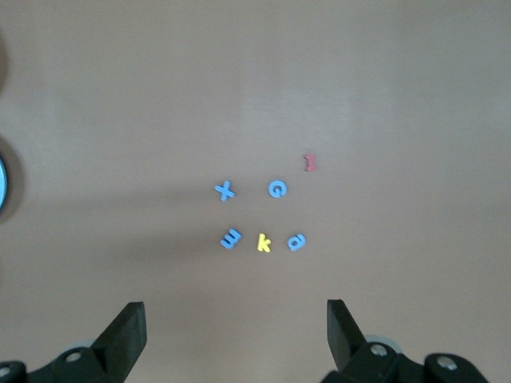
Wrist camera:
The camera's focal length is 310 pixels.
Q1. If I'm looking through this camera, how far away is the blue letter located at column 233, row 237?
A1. About 59.9cm.

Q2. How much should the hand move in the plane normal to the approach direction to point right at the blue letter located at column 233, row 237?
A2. Move the gripper 3.1cm left and 7.7cm down.

